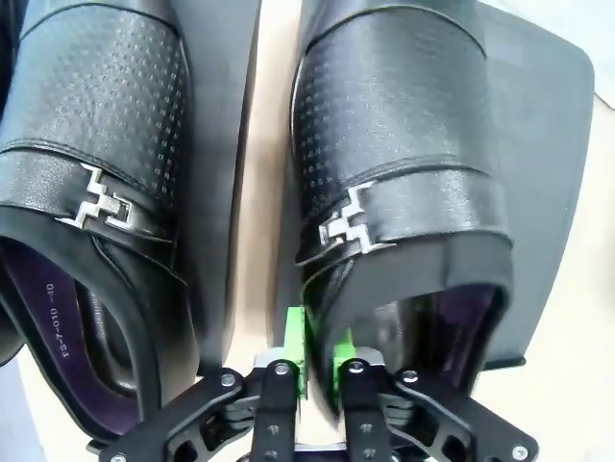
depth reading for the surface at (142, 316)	11.9 cm.
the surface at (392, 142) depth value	12.0 cm.
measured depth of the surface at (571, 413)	33.0 cm.
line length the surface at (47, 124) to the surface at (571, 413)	59.2 cm.
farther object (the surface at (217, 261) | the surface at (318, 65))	The surface at (217, 261).
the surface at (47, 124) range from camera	9.9 cm.
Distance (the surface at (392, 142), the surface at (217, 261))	11.9 cm.
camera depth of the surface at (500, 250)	10.9 cm.
